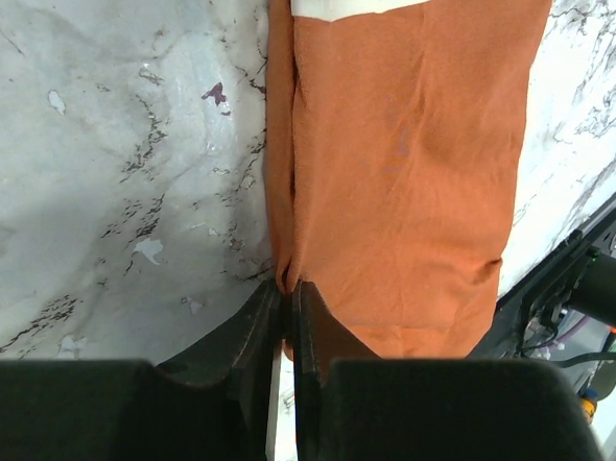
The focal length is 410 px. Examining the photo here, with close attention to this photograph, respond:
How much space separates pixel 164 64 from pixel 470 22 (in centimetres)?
12.9

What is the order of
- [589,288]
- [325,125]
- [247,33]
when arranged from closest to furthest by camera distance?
[247,33], [325,125], [589,288]

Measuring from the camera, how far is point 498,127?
0.677 feet

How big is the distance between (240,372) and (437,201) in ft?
0.497

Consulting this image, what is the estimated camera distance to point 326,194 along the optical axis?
0.146 meters

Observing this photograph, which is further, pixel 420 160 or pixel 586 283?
pixel 586 283

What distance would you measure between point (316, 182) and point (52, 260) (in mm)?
80

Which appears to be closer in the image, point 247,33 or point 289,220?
point 247,33

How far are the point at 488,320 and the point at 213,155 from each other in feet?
0.762

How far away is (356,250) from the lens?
0.555 ft

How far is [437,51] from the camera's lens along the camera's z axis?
16.2 cm

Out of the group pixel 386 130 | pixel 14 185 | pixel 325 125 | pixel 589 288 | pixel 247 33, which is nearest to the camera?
pixel 14 185

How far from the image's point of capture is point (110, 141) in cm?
9.9

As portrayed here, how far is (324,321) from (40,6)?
0.296ft

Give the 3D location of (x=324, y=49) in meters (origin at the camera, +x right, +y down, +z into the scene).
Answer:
(0.005, -0.055, 0.126)

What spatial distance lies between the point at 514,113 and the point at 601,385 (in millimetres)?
783

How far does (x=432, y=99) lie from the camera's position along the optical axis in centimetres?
17.0

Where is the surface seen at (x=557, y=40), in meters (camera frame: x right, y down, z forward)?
(0.134, -0.103, 0.221)

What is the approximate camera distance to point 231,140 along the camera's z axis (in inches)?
4.73

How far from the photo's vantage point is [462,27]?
0.165 m

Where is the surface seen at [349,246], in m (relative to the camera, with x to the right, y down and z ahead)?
(0.017, 0.007, 0.165)

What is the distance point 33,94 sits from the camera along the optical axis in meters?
0.087

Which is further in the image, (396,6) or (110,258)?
(396,6)
